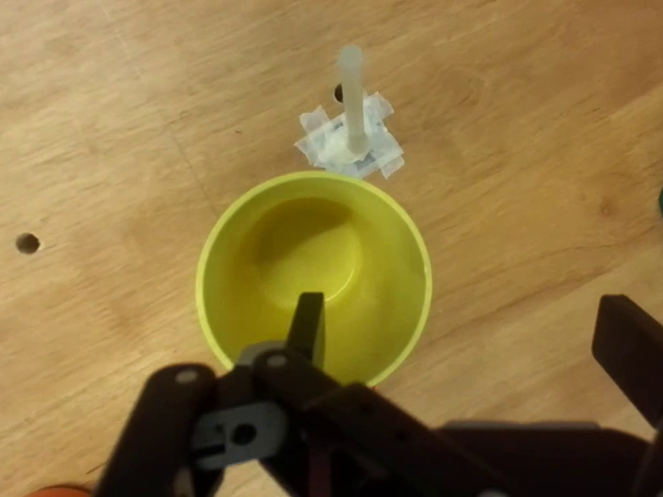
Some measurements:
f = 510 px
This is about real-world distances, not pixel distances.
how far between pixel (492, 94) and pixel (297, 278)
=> 13.4 cm
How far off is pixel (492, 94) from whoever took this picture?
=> 25.0 cm
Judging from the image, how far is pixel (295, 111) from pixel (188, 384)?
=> 16.6 cm
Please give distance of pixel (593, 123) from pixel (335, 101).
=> 13.5 cm
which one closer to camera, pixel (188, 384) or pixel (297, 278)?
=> pixel (188, 384)
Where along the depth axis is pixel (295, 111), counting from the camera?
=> 24.2 cm
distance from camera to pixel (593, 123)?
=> 25.6 cm
